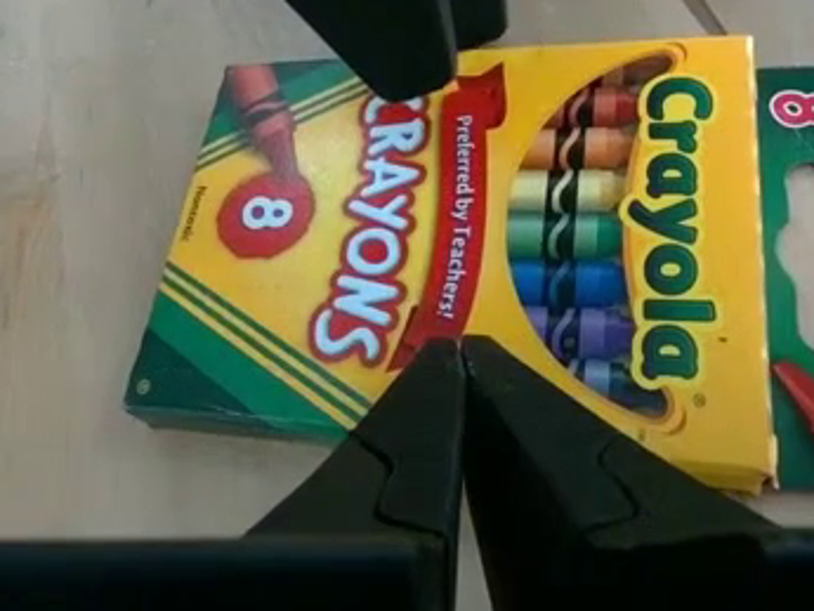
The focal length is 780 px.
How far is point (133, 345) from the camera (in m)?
0.129
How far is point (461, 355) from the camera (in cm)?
10.1
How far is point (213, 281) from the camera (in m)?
0.120
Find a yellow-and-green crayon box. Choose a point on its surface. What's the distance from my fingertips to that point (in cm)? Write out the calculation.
Where the fingertips would meet: pixel (475, 383), depth ≈ 10.9 cm
Yellow-and-green crayon box: pixel (517, 208), depth ≈ 11.2 cm
Forward = object depth − fingertip depth = 11.2 − 10.9 = 0.3 cm
Right of the fingertips ≈ 0.6 cm
Down from the fingertips ≈ -2.5 cm
Distance = √(forward² + right² + down²) = √(0.3² + 0.6² + (-2.5)²) = 2.6 cm
